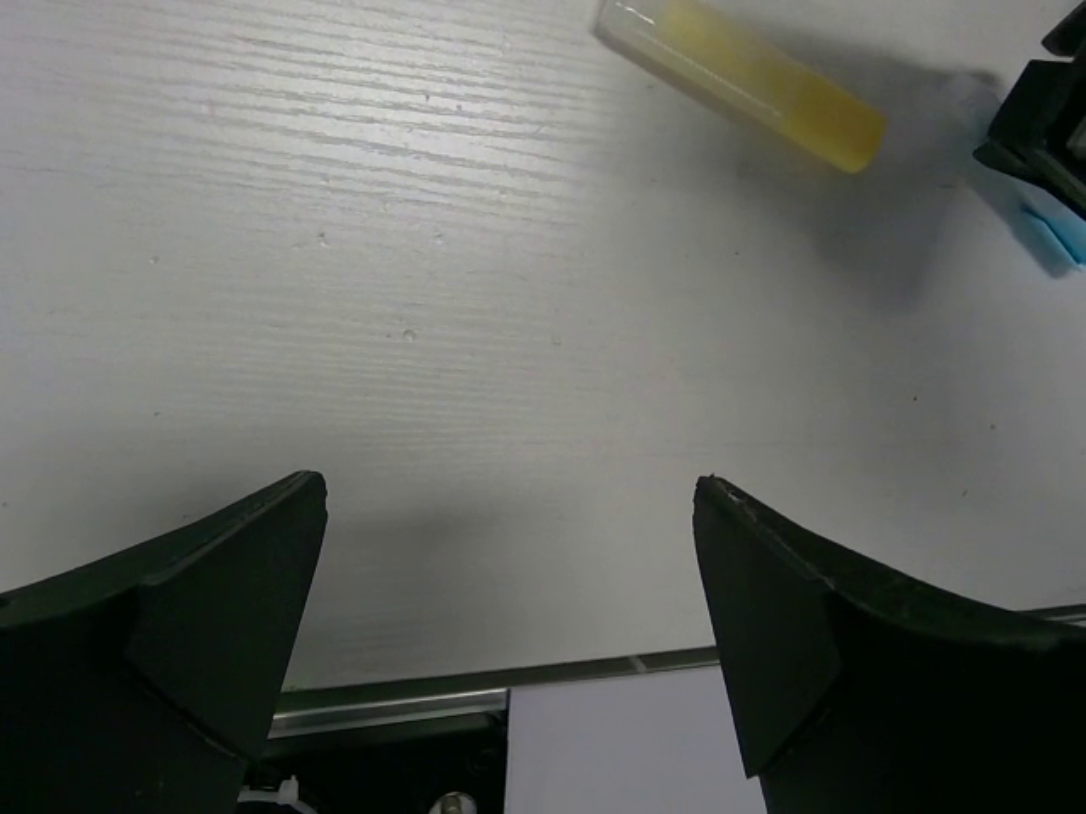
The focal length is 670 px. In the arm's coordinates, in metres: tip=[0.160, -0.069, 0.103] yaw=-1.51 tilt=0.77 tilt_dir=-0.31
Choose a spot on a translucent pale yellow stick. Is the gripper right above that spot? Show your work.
Translucent pale yellow stick: at (684, 41)
Going straight down, the gripper lands at: (429, 416)
Error right in the image ≈ 0.088 m
Error up in the image ≈ 0.129 m
Image right, in the arm's axes = (cos(yaw), sin(yaw)) = (cos(-1.51), sin(-1.51)) = (0.061, -0.998)
Image up, in the arm's axes = (-sin(yaw), cos(yaw)) = (0.998, 0.061)
Move = error right × image right + error up × image up = 0.088 × (0.061, -0.998) + 0.129 × (0.998, 0.061) = (0.134, -0.080) m
Goal = tip + move = (0.160, -0.069) + (0.134, -0.080) = (0.294, -0.149) m
Distance to move = √(0.134² + (-0.080)²) = 0.156 m
Lined up (within 0.02 m)? 0.156 ≥ 0.02, so no
